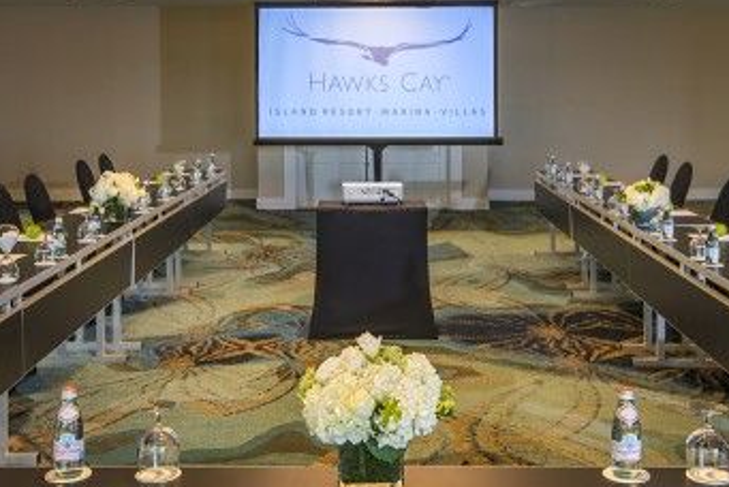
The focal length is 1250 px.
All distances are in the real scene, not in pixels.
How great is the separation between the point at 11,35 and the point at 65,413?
46.3 ft

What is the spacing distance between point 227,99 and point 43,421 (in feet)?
34.0

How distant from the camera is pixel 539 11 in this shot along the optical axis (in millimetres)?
15923

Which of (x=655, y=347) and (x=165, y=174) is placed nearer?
(x=655, y=347)

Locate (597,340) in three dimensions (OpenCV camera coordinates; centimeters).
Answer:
(140, 58, 750)

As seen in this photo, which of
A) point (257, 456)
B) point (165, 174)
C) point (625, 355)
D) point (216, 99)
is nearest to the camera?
point (257, 456)

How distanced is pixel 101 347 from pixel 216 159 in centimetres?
871

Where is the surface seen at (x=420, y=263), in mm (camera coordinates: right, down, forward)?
(279, 102, 6274)

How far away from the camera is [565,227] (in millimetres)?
9584

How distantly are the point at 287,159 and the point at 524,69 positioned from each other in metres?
3.41

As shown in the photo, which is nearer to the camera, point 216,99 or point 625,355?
point 625,355

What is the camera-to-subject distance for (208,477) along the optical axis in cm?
264

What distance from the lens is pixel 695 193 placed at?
1596 centimetres

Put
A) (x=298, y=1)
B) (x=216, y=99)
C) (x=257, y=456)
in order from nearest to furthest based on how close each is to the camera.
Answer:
1. (x=257, y=456)
2. (x=298, y=1)
3. (x=216, y=99)

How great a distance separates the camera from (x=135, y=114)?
15967mm

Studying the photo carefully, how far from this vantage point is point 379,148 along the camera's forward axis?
12153 mm

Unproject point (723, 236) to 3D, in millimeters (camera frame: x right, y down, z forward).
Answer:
(1875, -39, 6511)

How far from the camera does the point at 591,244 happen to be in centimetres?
833

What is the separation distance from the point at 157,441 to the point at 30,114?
14.1 m

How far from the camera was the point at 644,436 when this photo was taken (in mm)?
5517

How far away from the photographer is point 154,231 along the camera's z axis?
7.80 metres

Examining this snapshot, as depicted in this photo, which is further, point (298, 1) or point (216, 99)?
point (216, 99)

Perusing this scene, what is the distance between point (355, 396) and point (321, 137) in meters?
10.7
